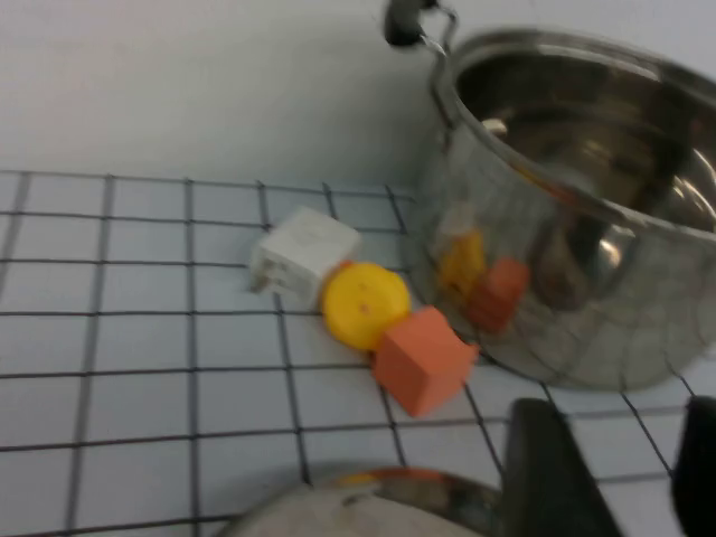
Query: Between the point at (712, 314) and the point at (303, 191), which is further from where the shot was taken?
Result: My answer is the point at (303, 191).
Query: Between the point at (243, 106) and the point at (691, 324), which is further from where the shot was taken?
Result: My answer is the point at (243, 106).
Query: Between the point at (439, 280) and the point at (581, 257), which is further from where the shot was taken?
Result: My answer is the point at (439, 280).
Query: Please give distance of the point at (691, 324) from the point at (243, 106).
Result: Around 30.7 cm.
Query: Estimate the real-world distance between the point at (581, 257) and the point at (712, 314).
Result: Straight line: 7.7 cm.
